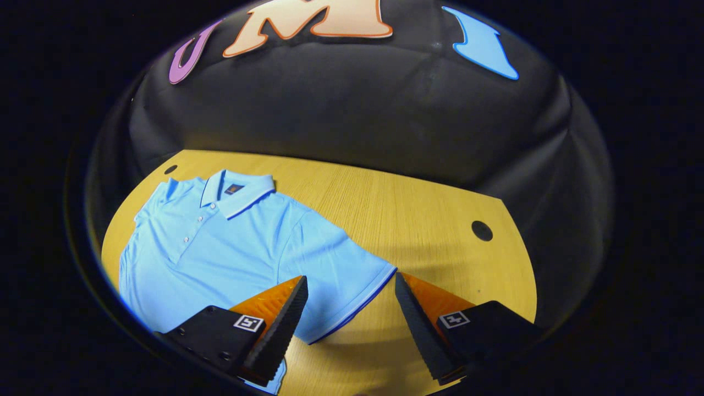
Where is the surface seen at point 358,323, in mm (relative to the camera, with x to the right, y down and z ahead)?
(7, 150, 150)

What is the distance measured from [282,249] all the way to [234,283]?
88 mm

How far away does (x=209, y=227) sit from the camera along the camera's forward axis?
0.704 ft

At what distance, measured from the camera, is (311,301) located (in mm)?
167

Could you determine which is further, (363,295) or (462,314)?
(363,295)

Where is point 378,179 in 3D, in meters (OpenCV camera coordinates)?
(0.053, -0.053, 0.355)

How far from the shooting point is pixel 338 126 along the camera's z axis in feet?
1.058

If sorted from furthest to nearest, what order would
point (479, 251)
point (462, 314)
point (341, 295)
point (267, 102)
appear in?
point (267, 102) → point (479, 251) → point (341, 295) → point (462, 314)

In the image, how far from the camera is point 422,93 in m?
0.246

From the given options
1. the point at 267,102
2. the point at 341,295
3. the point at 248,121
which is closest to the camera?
the point at 341,295

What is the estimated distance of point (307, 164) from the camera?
37.8 cm

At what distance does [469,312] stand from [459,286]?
16.1 cm

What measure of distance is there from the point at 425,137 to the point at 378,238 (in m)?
0.245

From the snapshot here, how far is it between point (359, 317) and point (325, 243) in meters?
0.116

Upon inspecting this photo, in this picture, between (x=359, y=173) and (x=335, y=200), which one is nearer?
(x=335, y=200)

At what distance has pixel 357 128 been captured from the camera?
32.2 cm

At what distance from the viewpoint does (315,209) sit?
27.7 centimetres

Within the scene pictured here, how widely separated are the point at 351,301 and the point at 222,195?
1.048ft

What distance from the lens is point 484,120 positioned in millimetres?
252

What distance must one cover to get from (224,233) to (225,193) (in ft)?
0.396

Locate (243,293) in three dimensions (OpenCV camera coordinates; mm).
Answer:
(-131, 124, 154)

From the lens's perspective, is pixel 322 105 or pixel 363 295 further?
pixel 322 105

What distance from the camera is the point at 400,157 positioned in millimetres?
358
